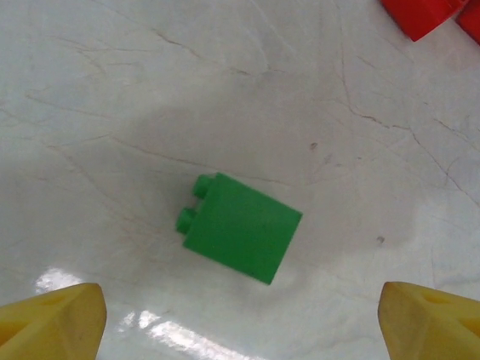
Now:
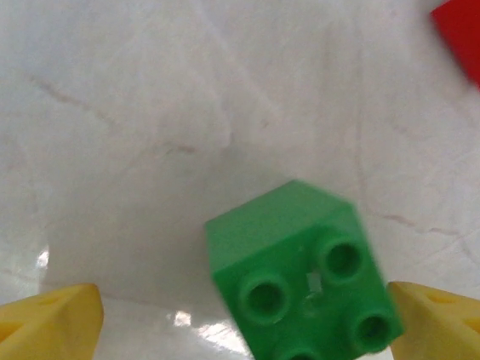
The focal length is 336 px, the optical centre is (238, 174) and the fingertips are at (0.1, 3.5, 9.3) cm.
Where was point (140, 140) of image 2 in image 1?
[215, 66]
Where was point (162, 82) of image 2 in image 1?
[227, 33]
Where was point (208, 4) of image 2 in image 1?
out of view
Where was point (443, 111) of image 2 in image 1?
[392, 53]
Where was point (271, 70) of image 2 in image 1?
[289, 27]
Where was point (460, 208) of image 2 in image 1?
[409, 112]
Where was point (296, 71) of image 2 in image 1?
[304, 28]
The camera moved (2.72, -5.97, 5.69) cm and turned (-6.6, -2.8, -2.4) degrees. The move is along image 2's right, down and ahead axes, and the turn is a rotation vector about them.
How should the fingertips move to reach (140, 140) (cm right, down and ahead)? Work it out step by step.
Same point in image 1: (215, 66)
Lens distortion: small
Corrected for the turn = (215, 66) rotated by (6.6, 2.8, 2.4) degrees = (236, 21)
Parallax in y = 21 - 140 = -119 px
Pixels from centre = 21 - 174 = -153 px
Depth = (focal length · move down - pixels from centre · move ahead) / parallax = (336 · (-5.97) - (-153) · 5.69) / (-119) = (-2005.92 - (-870.57)) / (-119) = -1135.35 / (-119) = 9.5 cm
Right of the camera = (x - centre x) · depth / focal length = (140 - 238) · 9.5 / 336 = -2.8 cm
Down from the camera = (y - centre y) · depth / focal length = (140 - 174) · 9.5 / 336 = -1.0 cm
From the fingertips = (right, down, depth) - fingertips = (-2.8, -1.0, 9.5) - (0.1, 3.5, 9.3) = (-2.9, -4.5, 0.2) cm
Between the fingers? no
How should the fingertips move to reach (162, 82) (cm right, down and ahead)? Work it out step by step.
Same point in image 1: (227, 33)
Lens distortion: small
Corrected for the turn = (227, 33) rotated by (6.6, 2.8, 2.4) degrees = (250, -15)
Parallax in y = -15 - 82 = -97 px
Pixels from centre = -15 - 174 = -189 px
Depth = (focal length · move down - pixels from centre · move ahead) / parallax = (336 · (-5.97) - (-189) · 5.69) / (-97) = (-2005.92 - (-1075.41)) / (-97) = -930.51 / (-97) = 9.6 cm
Right of the camera = (x - centre x) · depth / focal length = (162 - 238) · 9.6 / 336 = -2.2 cm
Down from the camera = (y - centre y) · depth / focal length = (82 - 174) · 9.6 / 336 = -2.6 cm
From the fingertips = (right, down, depth) - fingertips = (-2.2, -2.6, 9.6) - (0.1, 3.5, 9.3) = (-2.3, -6.1, 0.3) cm
Between the fingers? no
